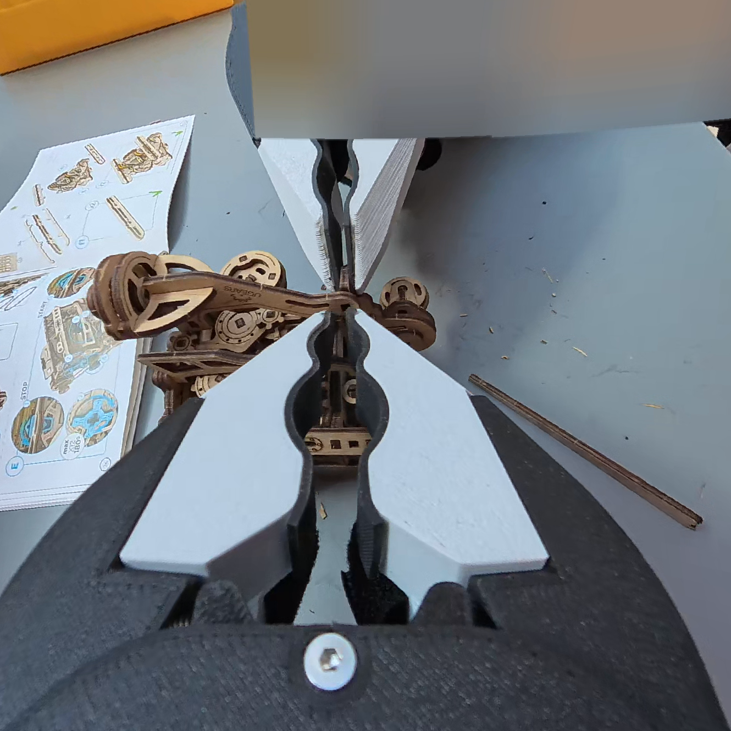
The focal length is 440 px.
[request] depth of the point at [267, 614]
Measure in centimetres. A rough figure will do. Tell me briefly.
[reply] The point at [267, 614] has a depth from the camera of 17 centimetres.
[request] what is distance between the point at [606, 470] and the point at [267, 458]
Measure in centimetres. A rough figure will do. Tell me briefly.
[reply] The 3D distance between the point at [606, 470] and the point at [267, 458] comes to 15 centimetres.
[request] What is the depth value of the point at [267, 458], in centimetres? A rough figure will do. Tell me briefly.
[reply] The point at [267, 458] sits 8 centimetres from the camera.
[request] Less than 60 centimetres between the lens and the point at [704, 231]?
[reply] yes
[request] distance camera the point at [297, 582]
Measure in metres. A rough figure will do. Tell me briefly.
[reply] The estimated depth of the point at [297, 582] from the camera is 0.18 metres.
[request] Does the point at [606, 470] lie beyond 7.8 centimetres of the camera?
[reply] yes
